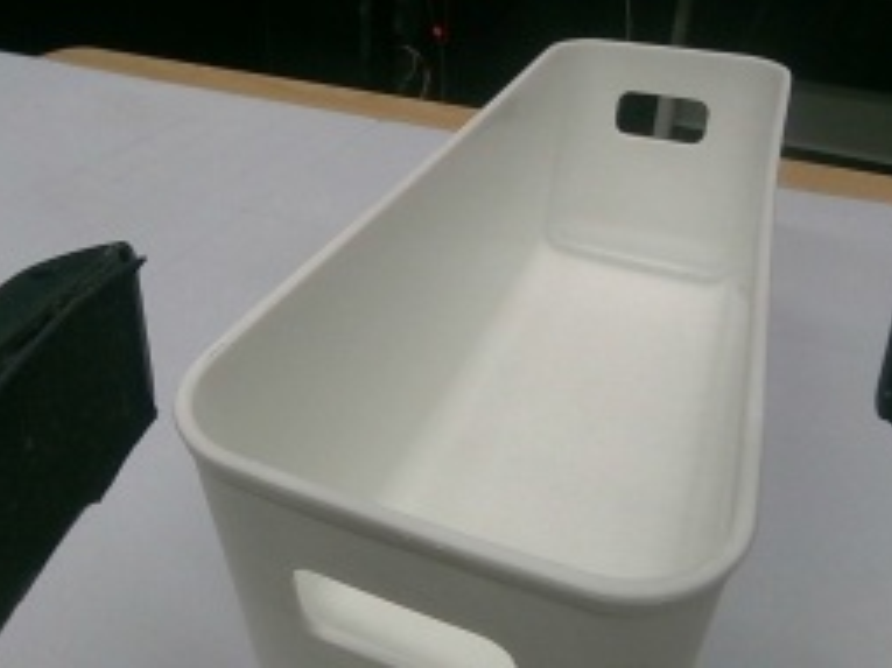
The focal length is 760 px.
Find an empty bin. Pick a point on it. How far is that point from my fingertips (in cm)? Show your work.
Where the fingertips would meet: pixel (509, 292), depth ≈ 11.2 cm
Empty bin: pixel (533, 354), depth ≈ 29.8 cm
Ahead = object depth − fingertip depth = 29.8 − 11.2 = 18.6 cm
Right of the fingertips ≈ 2.4 cm
Down from the fingertips ≈ 3.5 cm
Total distance = √(ahead² + right² + down²) = √(18.6² + 2.4² + 3.5²) = 19.1 cm
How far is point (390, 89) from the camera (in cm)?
211.3
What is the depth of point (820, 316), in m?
0.33
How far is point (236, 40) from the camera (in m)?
1.60
